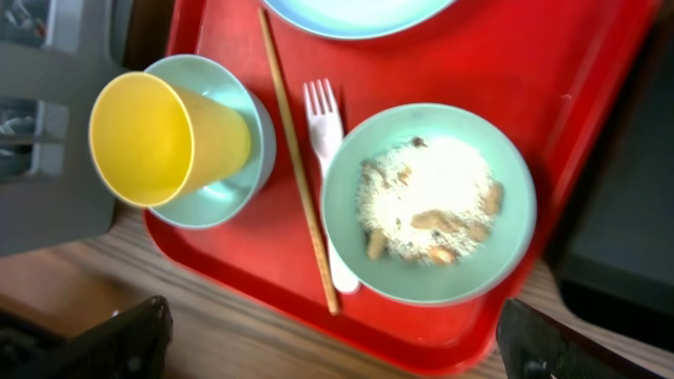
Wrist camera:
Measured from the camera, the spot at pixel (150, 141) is 9.0 in away.
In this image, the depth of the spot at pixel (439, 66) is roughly 9.0 in.
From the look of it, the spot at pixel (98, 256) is 13.5 in from the camera.
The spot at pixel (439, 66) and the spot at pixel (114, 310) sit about 15.0 in from each other.
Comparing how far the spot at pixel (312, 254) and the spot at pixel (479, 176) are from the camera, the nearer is the spot at pixel (479, 176).
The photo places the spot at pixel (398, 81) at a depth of 9.3 in.
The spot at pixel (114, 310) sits 13.7 in from the camera.
